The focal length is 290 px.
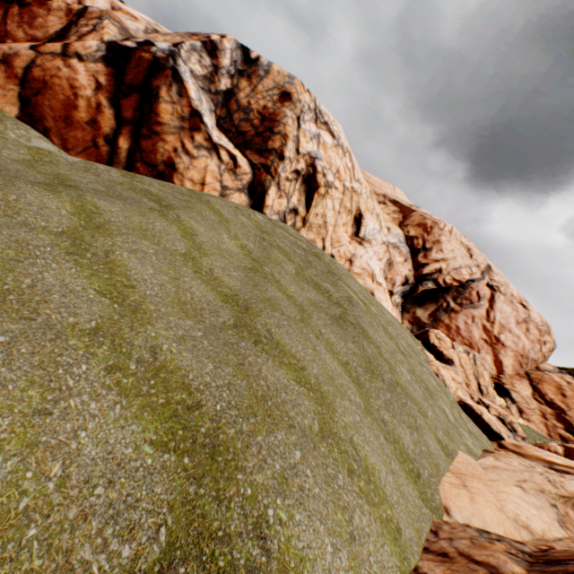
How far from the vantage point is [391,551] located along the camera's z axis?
454 centimetres

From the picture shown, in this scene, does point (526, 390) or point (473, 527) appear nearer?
point (473, 527)

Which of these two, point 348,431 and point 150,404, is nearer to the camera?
point 150,404

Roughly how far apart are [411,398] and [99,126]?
899 inches

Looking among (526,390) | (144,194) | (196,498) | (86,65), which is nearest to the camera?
(196,498)

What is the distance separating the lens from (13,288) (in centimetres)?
434

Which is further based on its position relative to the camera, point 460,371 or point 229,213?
point 460,371

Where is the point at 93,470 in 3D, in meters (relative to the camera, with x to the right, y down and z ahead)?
(-2.06, 1.95, 3.06)

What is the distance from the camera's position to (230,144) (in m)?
20.1

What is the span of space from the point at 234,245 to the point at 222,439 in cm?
936

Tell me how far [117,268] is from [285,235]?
1323cm

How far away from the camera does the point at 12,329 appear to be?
12.2 feet

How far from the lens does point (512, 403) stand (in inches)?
1294

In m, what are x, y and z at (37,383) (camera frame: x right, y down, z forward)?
(-2.91, 1.12, 3.34)

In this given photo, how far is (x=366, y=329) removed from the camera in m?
12.6

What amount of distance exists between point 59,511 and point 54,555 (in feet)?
1.05

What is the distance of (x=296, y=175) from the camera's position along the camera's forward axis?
21.7 metres

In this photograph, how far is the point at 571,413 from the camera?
31422 millimetres

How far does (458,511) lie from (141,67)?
26.0 m

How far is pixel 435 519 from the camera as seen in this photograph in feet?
22.1

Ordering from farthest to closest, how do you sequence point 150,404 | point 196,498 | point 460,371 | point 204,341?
point 460,371 → point 204,341 → point 150,404 → point 196,498

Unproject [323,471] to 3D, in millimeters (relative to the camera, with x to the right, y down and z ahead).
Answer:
(569, 2887, 4496)

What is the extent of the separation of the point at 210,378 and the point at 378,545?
11.9 ft
